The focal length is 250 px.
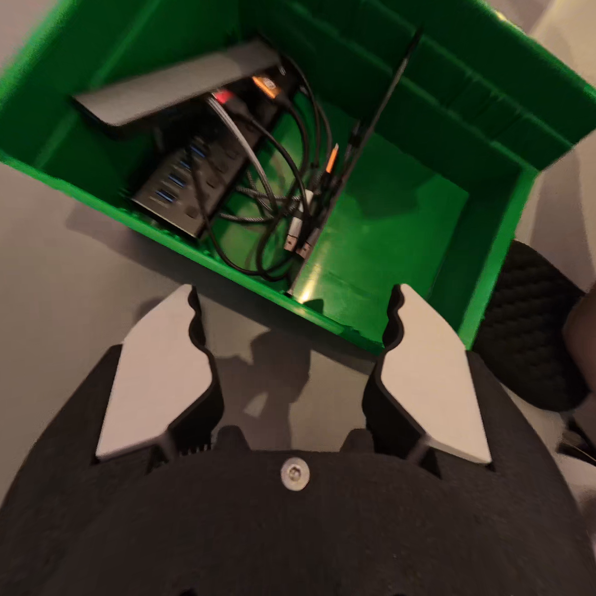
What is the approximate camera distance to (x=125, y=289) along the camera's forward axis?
0.195 m

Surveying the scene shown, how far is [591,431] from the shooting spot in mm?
406

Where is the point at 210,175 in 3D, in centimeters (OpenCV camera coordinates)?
(-6.3, -8.8, 18.0)

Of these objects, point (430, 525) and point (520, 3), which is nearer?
point (430, 525)

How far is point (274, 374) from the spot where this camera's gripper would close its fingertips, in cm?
10.3

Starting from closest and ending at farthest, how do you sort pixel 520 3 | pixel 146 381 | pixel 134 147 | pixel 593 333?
pixel 146 381, pixel 134 147, pixel 593 333, pixel 520 3

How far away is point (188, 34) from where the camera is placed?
166 mm

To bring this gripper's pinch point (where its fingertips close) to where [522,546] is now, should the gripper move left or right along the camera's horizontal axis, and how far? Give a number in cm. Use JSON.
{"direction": "right", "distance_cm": 4.0}

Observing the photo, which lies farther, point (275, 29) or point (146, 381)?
point (275, 29)

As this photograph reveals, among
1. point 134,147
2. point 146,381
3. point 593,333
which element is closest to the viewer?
point 146,381

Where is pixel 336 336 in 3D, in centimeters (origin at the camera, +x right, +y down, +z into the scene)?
(3.5, 3.5, 22.6)

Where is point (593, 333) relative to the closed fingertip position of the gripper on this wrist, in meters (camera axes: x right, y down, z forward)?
(0.263, 0.040, 0.077)

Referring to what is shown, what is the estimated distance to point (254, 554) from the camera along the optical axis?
4.0cm

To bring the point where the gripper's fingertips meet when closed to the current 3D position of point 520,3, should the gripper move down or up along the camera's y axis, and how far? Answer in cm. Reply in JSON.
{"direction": "up", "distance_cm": 33.0}

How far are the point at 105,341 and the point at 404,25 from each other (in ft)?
1.003

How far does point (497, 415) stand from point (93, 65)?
22.4cm

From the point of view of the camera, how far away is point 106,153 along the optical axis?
0.515ft

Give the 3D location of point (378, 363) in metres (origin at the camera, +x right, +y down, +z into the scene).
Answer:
(0.025, 0.021, 0.079)

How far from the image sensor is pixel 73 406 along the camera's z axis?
6.5cm

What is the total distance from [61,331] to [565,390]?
448 mm

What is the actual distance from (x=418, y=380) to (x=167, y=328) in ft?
0.281

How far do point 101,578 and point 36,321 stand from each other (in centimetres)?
21.9

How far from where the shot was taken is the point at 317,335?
222 mm

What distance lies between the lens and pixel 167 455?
61mm

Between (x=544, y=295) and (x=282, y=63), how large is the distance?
314 millimetres

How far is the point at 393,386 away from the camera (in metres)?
0.072

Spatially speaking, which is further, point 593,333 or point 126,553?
point 593,333
